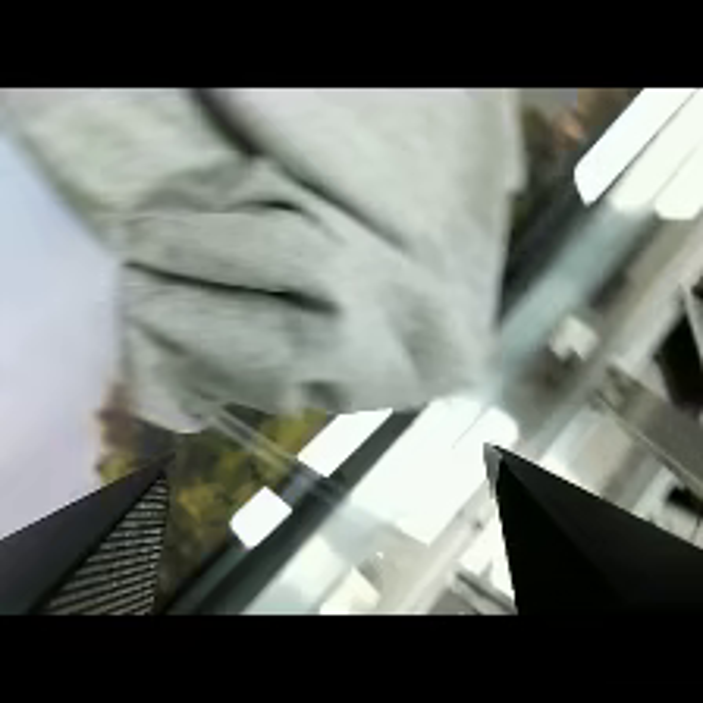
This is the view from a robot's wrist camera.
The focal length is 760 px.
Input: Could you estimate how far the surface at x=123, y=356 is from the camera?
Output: 35.4 cm
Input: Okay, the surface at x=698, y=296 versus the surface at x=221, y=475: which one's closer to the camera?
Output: the surface at x=221, y=475
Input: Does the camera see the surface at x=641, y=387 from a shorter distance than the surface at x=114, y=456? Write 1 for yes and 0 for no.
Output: 0
